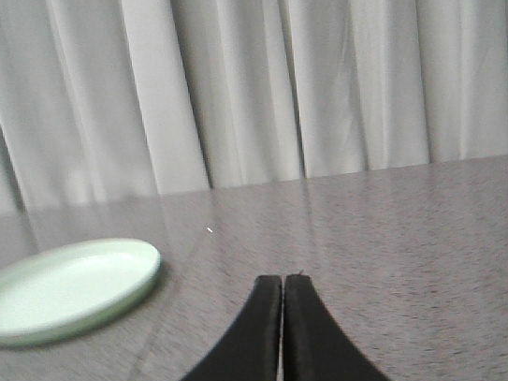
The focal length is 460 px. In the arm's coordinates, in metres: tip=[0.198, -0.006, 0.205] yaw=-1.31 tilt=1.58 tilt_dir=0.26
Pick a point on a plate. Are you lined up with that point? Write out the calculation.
Plate: at (65, 291)
Where the gripper would land if lowered vertically: below the picture
Gap right in the picture ≈ -0.237 m
Gap up in the picture ≈ 0.306 m
Picture right, in the arm's axes = (cos(yaw), sin(yaw)) = (cos(-1.31), sin(-1.31)) = (0.258, -0.966)
Picture up, in the arm's axes = (-sin(yaw), cos(yaw)) = (0.966, 0.258)
Move = gap right × picture right + gap up × picture up = -0.237 × (0.258, -0.966) + 0.306 × (0.966, 0.258) = (0.234, 0.308) m
Goal = tip + move = (0.198, -0.006) + (0.234, 0.308) = (0.432, 0.302) m
Length of the move = √(0.234² + 0.308²) = 0.387 m
Lined up (within 0.02 m)? 0.387 ≥ 0.02, so no
